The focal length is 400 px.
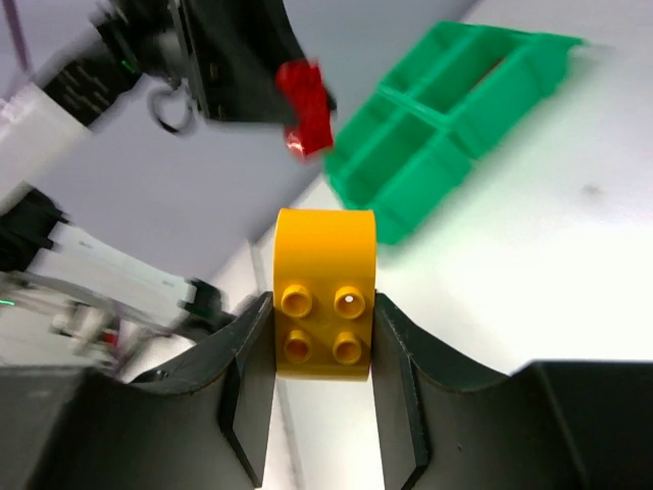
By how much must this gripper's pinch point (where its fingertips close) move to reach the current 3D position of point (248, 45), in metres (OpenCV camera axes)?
(-0.052, -0.159, 0.131)

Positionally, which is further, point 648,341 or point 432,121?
point 432,121

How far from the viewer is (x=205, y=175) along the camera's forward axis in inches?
31.81

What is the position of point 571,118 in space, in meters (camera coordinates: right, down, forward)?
(0.278, -0.139, 0.444)

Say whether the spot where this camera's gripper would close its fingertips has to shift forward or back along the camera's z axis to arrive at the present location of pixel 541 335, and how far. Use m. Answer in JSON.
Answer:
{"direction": "forward", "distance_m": 0.200}

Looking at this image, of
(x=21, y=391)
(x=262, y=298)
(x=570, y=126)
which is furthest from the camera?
(x=570, y=126)

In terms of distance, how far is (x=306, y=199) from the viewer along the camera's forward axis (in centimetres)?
82.1

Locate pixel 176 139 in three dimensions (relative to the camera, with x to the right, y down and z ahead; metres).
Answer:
(-0.279, -0.197, 0.761)

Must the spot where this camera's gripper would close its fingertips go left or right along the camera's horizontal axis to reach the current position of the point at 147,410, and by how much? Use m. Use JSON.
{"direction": "left", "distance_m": 0.020}

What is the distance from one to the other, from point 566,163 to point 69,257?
0.586 meters

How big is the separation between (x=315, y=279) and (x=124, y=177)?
766 mm

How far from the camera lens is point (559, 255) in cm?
37.3

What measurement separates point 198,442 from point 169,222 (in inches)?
33.18

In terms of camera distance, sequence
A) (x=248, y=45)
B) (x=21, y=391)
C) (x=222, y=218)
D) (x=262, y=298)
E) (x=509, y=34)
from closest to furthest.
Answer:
(x=21, y=391)
(x=262, y=298)
(x=248, y=45)
(x=509, y=34)
(x=222, y=218)

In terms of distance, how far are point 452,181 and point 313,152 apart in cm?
28.1

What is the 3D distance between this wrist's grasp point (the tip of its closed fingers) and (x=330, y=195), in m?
0.623

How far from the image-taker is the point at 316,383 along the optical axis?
0.520 m

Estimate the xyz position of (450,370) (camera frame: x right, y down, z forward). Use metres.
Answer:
(0.024, 0.024, 0.075)

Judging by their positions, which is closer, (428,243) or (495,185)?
(495,185)

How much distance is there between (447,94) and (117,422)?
596mm

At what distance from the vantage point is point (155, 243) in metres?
0.861

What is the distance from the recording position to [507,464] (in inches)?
1.66

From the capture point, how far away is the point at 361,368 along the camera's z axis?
13.1 centimetres

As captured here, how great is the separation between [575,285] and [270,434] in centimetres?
40.5

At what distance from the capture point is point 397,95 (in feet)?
1.916

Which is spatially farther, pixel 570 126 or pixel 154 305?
pixel 154 305

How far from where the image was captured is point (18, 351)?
2.527 metres
